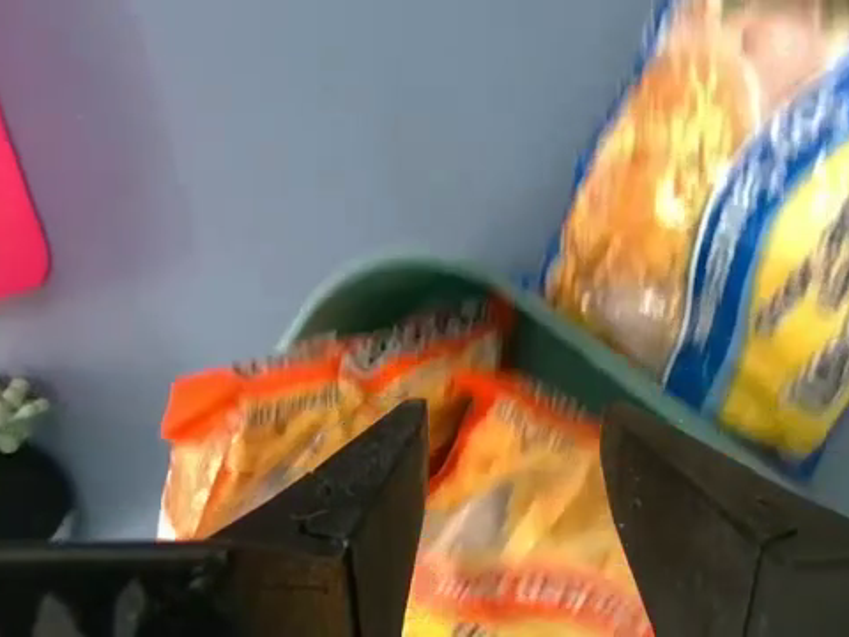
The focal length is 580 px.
Would the left arm have the shorter reach to the yellow-and-blue crinkly noodle packet at (805,149), if arms stood at the photo's left and right edges? no
In a horizontally flipped copy of this photo, which side of the yellow-and-blue crinkly noodle packet at (805,149) would the orange packet at (405,360) be on: left or right? right
